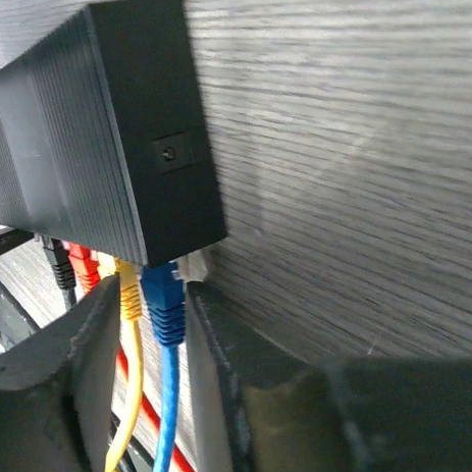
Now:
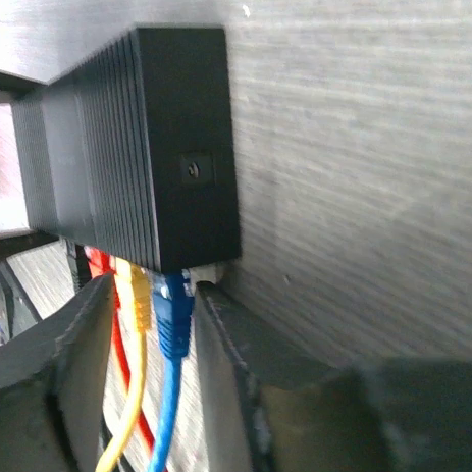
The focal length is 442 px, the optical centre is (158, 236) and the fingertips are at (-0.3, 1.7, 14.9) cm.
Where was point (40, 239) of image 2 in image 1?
[13, 238]
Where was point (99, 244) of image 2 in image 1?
[78, 238]
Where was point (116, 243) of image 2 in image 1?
[96, 237]
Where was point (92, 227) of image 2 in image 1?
[67, 222]
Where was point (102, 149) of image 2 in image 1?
[67, 139]
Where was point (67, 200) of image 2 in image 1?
[37, 195]
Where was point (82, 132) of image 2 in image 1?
[42, 121]
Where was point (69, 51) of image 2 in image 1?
[12, 33]
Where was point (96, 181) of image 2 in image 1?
[66, 174]
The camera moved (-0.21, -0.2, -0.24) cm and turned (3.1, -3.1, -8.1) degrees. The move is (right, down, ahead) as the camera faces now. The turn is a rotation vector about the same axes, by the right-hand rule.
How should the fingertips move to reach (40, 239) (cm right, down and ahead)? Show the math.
In image 1: (13, 238)
Lens distortion: small
Without the rotation = (13, 238) rotated by (-3.1, 3.1, 8.1) degrees = (38, 243)
Parallax in y = 243 - 239 = 4 px, too small to triangulate
Depth ≈ 21.8 cm
Right of the camera = (x - centre x) * depth / focal length = (40 - 158) * 21.8 / 442 = -5.8 cm
Down from the camera = (y - centre y) * depth / focal length = (239 - 236) * 21.8 / 442 = 0.1 cm
From the fingertips = (right, down, depth) - fingertips = (-5.8, 0.1, 21.8) - (-0.3, 1.7, 14.9) = (-5.5, -1.6, 6.9) cm
Would the fingertips close on that exact spot? no
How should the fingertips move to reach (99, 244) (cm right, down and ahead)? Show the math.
In image 1: (78, 238)
Lens distortion: small
Without the rotation = (78, 238) rotated by (-3.1, 3.1, 8.1) degrees = (101, 252)
Parallax in y = 252 - 244 = 8 px, too small to triangulate
Depth ≈ 15.8 cm
Right of the camera = (x - centre x) * depth / focal length = (99 - 158) * 15.8 / 442 = -2.1 cm
Down from the camera = (y - centre y) * depth / focal length = (244 - 236) * 15.8 / 442 = 0.3 cm
From the fingertips = (right, down, depth) - fingertips = (-2.1, 0.3, 15.8) - (-0.3, 1.7, 14.9) = (-1.8, -1.4, 0.9) cm
Would the fingertips close on that exact spot? no
